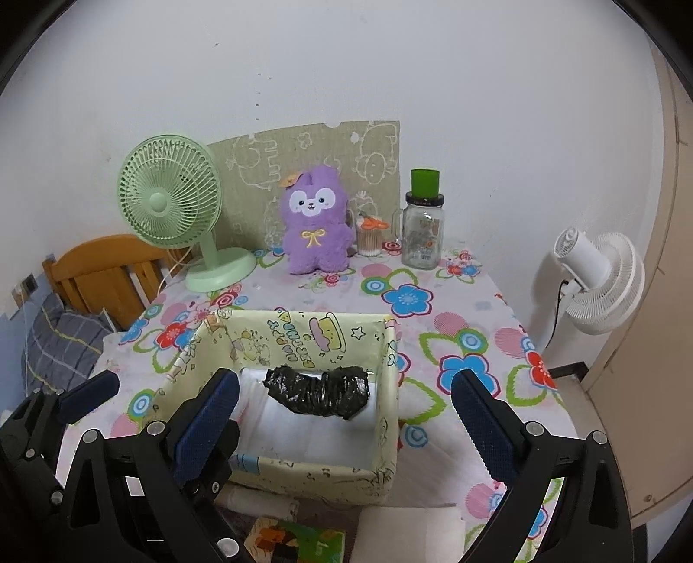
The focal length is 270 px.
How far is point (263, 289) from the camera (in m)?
0.477
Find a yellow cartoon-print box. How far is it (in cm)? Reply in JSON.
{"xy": [304, 341], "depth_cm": 26.6}
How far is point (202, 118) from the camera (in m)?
0.444
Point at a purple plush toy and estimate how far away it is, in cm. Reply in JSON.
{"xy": [318, 239], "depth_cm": 47.8}
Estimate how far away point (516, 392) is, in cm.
25.4
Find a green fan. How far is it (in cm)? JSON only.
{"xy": [169, 186], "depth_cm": 32.7}
